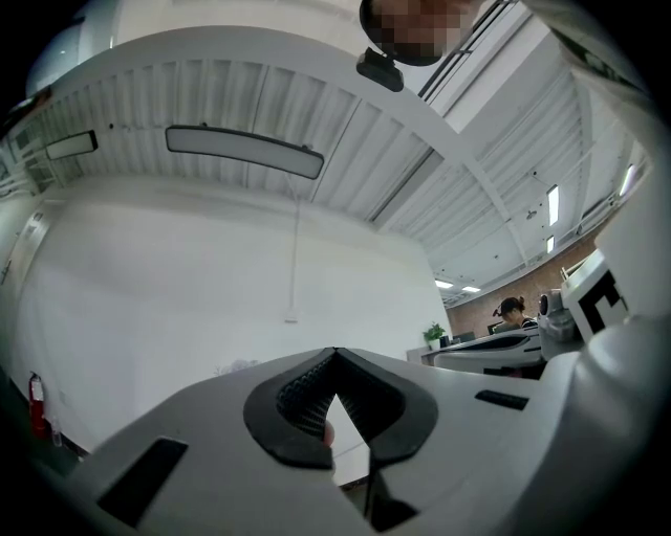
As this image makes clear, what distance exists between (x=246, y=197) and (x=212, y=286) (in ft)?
3.05

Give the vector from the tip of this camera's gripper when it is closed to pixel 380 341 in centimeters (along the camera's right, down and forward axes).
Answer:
(35.2, 55.6, 110.9)

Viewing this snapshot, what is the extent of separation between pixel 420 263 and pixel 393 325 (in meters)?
1.19

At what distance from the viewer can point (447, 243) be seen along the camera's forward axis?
2.51 meters

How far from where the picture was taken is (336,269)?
137.9 centimetres

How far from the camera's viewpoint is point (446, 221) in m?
2.04

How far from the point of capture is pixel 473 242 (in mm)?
2486

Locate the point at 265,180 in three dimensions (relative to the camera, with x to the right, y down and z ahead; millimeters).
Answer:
(-715, -892, 1393)

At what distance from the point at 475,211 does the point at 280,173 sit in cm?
265.9

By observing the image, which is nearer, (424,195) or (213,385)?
(213,385)

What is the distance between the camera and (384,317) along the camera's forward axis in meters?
1.36

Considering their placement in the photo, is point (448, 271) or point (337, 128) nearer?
point (337, 128)

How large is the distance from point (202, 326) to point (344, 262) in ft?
3.93

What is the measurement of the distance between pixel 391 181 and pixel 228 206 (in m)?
1.62

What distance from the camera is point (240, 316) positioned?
0.87 m

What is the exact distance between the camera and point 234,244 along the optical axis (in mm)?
1069

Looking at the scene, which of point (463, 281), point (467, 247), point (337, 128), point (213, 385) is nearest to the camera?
point (213, 385)

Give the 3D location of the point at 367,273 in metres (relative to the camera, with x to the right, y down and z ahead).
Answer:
(0.302, 0.050, 1.529)

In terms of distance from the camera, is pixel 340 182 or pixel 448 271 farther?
pixel 448 271

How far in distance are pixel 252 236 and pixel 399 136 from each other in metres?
1.52

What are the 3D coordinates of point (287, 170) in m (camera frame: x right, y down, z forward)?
(-0.349, -0.706, 0.993)

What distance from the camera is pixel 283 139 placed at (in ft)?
3.52

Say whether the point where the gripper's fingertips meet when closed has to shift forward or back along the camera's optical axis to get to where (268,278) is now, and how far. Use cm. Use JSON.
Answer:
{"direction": "forward", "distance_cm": 96.4}

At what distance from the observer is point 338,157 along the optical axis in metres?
1.26

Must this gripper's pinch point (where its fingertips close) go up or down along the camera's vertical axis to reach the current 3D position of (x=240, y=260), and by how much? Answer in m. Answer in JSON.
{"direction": "up", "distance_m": 0.116}

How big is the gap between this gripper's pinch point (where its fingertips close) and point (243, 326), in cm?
98.9

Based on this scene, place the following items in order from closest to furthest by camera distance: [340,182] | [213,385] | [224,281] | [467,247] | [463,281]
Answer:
1. [213,385]
2. [224,281]
3. [340,182]
4. [467,247]
5. [463,281]
